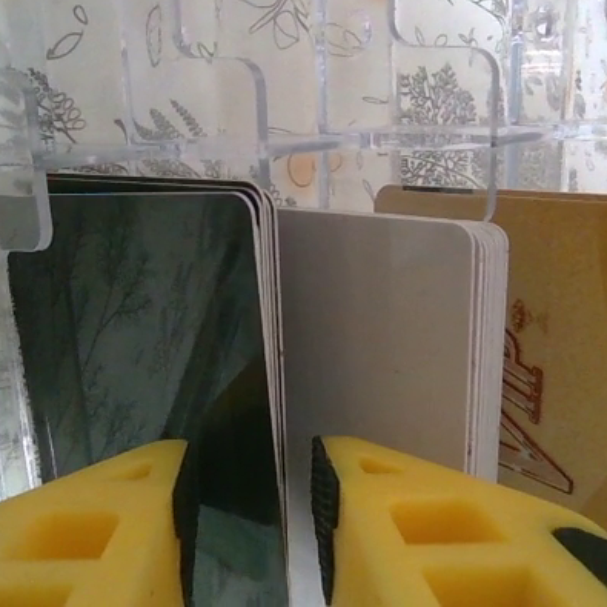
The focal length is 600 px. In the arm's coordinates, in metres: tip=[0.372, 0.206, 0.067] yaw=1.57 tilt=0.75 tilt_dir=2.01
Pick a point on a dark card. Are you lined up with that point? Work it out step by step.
Dark card: at (139, 332)
Where the gripper would land if lowered vertically: (256, 466)
Offset right in the image: about -0.011 m
Offset up in the image: about 0.020 m
Image right, in the arm's axes = (cos(yaw), sin(yaw)) = (cos(1.57), sin(1.57)) = (0.001, 1.000)
Image up, in the arm's axes = (-sin(yaw), cos(yaw)) = (-1.000, 0.001)
Move = offset right * image right + offset up * image up = -0.011 * (0.001, 1.000) + 0.020 * (-1.000, 0.001) = (-0.020, -0.011) m
New position = tip + move = (0.372, 0.206) + (-0.020, -0.011) = (0.352, 0.195) m
Distance to move = sqrt((-0.020)^2 + (-0.011)^2) = 0.023 m
Lined up (within 0.02 m)? 0.023 >= 0.02, so no
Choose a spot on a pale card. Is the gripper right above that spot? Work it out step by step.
Pale card: at (375, 332)
Where the gripper would land if lowered vertically: (256, 466)
Offset right in the image: about 0.015 m
Offset up in the image: about 0.020 m
Image right, in the arm's axes = (cos(yaw), sin(yaw)) = (cos(1.57), sin(1.57)) = (0.001, 1.000)
Image up, in the arm's axes = (-sin(yaw), cos(yaw)) = (-1.000, 0.001)
Move = offset right * image right + offset up * image up = 0.015 * (0.001, 1.000) + 0.020 * (-1.000, 0.001) = (-0.020, 0.015) m
New position = tip + move = (0.372, 0.206) + (-0.020, 0.015) = (0.352, 0.221) m
Distance to move = sqrt((-0.020)^2 + 0.015^2) = 0.025 m
Lined up (within 0.02 m)? 0.025 >= 0.02, so no
